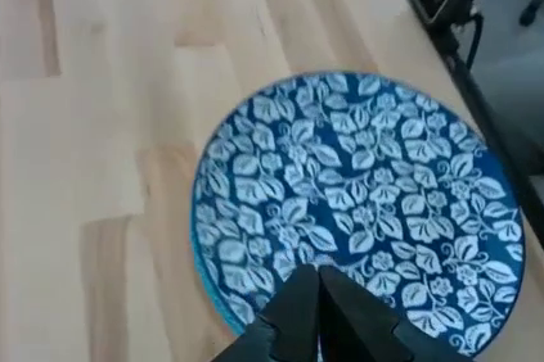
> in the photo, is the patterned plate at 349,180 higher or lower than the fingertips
In the photo, the patterned plate at 349,180 appears higher than the fingertips.
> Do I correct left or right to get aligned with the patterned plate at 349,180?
Going by the photo, right.
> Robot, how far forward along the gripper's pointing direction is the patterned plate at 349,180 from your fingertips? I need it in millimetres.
Approx. 170 millimetres.
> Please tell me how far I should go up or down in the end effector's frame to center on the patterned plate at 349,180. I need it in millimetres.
Move 21 millimetres down.
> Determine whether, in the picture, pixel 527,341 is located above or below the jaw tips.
In the picture, pixel 527,341 is below the jaw tips.
